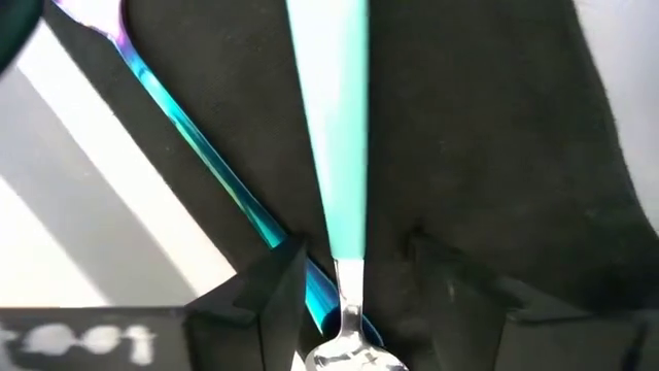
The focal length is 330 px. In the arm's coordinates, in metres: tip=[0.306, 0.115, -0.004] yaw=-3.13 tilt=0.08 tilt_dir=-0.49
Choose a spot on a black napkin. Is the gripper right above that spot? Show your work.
Black napkin: at (494, 135)
Spot straight below the gripper: (362, 246)
Error right in the picture ≈ 0.034 m
Error up in the picture ≈ 0.038 m
Picture right, in the arm's axes = (cos(yaw), sin(yaw)) = (cos(-3.13), sin(-3.13)) = (-1.000, -0.012)
Picture up, in the arm's axes = (-sin(yaw), cos(yaw)) = (0.012, -1.000)
Move = error right · picture right + error up · picture up = 0.034 · (-1.000, -0.012) + 0.038 · (0.012, -1.000) = (-0.034, -0.038) m
Target = tip + move = (0.306, 0.115) + (-0.034, -0.038) = (0.272, 0.077) m
Distance to move = √((-0.034)² + (-0.038)²) = 0.051 m
Lined up (within 0.02 m)? 0.051 ≥ 0.02, so no
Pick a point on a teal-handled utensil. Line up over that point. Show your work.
Teal-handled utensil: at (330, 124)
Spot straight below the gripper: (362, 246)
Error right in the picture ≈ -0.009 m
Error up in the picture ≈ 0.042 m
Picture right, in the arm's axes = (cos(yaw), sin(yaw)) = (cos(-3.13), sin(-3.13)) = (-1.000, -0.012)
Picture up, in the arm's axes = (-sin(yaw), cos(yaw)) = (0.012, -1.000)
Move = error right · picture right + error up · picture up = -0.009 · (-1.000, -0.012) + 0.042 · (0.012, -1.000) = (0.010, -0.042) m
Target = tip + move = (0.306, 0.115) + (0.010, -0.042) = (0.316, 0.073) m
Distance to move = √(0.010² + (-0.042)²) = 0.043 m
Lined up before the move (within 0.02 m)? 0.043 ≥ 0.02, so no
